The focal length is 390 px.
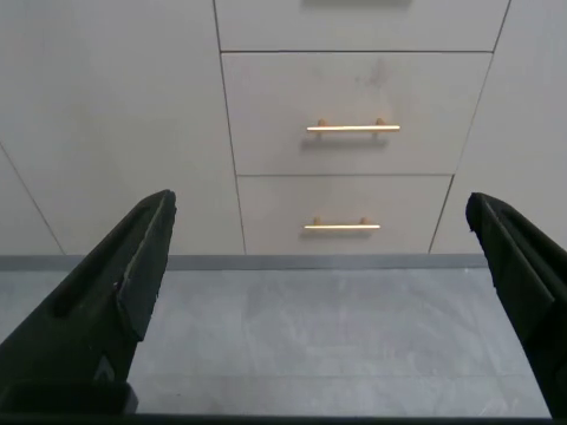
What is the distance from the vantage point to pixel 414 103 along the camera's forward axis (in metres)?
0.620

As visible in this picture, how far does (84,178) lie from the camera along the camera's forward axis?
742mm

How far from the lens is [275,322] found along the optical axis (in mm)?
802

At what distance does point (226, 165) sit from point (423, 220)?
0.420m

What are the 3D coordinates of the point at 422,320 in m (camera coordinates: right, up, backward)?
(0.286, -0.222, -0.788)

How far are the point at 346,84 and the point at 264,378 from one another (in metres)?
0.542

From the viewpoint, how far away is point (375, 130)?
64.7 centimetres

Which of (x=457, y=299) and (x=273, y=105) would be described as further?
(x=457, y=299)

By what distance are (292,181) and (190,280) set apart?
1.126ft

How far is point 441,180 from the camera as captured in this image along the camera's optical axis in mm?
730

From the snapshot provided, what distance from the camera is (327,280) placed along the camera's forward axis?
86.3 centimetres

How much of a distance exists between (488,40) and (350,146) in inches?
10.21

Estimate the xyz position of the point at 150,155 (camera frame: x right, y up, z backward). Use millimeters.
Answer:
(-236, 103, -701)

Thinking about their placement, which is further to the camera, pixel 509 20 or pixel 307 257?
pixel 307 257

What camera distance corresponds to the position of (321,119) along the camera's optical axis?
64.4cm

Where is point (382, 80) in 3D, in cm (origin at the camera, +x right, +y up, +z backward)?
(15.3, 20.4, -59.6)

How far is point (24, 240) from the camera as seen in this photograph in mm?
874

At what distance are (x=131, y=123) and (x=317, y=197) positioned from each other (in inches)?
14.12

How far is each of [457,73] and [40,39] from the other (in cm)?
61.4

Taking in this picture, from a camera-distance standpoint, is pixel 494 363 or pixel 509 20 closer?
pixel 509 20

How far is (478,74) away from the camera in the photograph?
585mm
